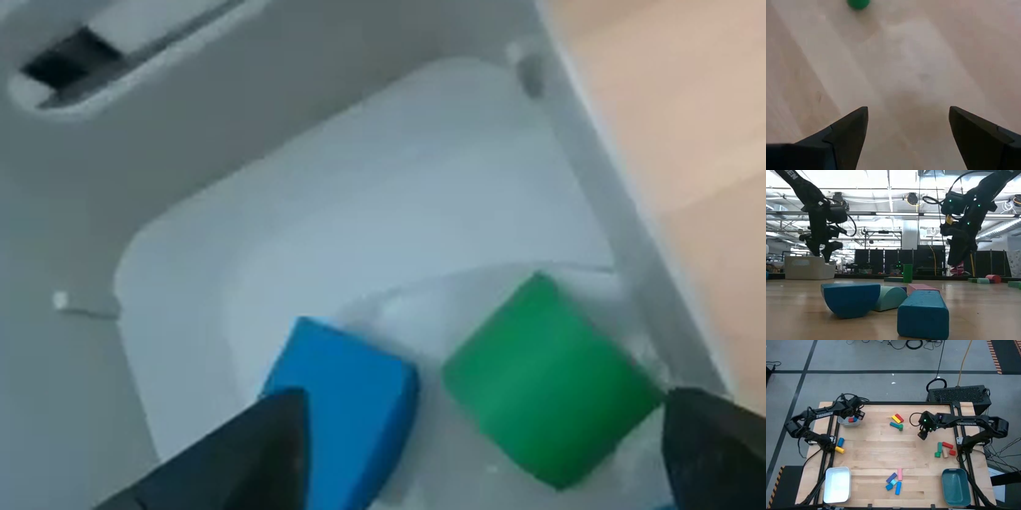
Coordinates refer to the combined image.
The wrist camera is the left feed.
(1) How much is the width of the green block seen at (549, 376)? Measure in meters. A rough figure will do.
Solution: 0.04 m
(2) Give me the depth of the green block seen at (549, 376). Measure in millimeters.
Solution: 151 mm
